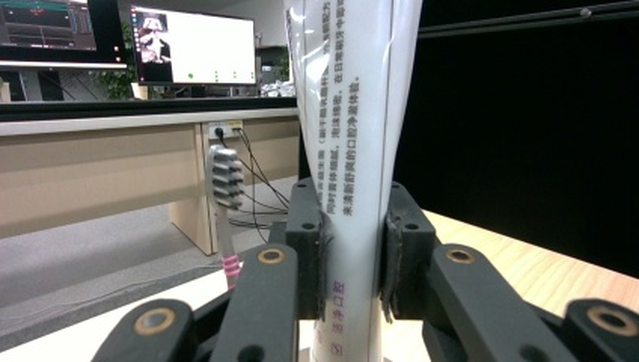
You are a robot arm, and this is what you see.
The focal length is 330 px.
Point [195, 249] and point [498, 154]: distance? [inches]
52.8in.
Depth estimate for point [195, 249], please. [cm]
156.2cm.
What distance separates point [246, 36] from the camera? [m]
1.516m.
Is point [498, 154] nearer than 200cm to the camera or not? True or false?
True.
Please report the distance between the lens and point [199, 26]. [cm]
137.3cm.
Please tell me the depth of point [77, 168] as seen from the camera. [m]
0.980m.
